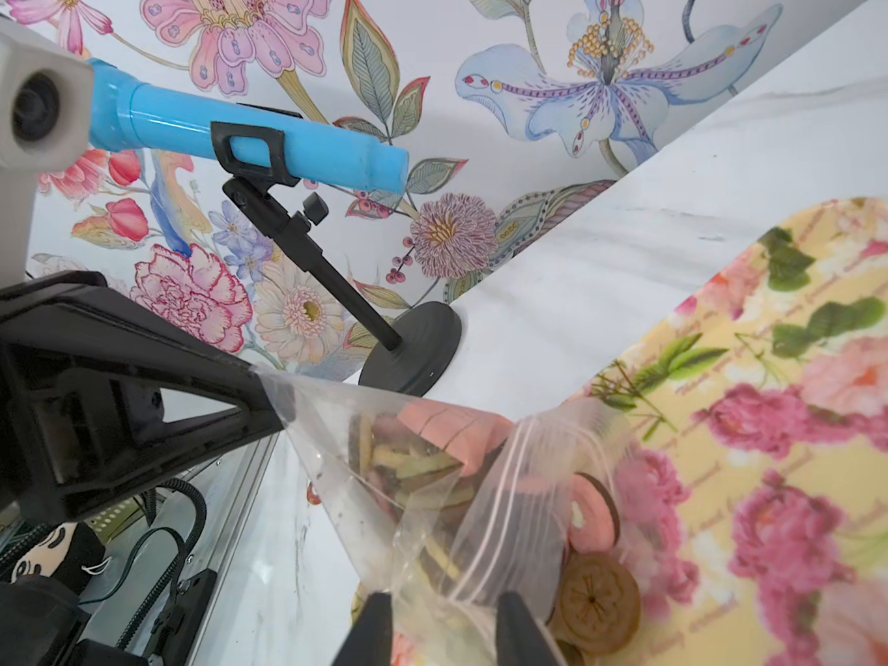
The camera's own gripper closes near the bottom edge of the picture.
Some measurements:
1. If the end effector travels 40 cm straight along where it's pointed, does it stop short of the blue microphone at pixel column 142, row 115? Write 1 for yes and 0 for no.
0
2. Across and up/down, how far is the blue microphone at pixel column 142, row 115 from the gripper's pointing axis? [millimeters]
left by 187 and up by 101
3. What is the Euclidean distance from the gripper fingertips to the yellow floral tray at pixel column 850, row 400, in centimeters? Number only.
15.4
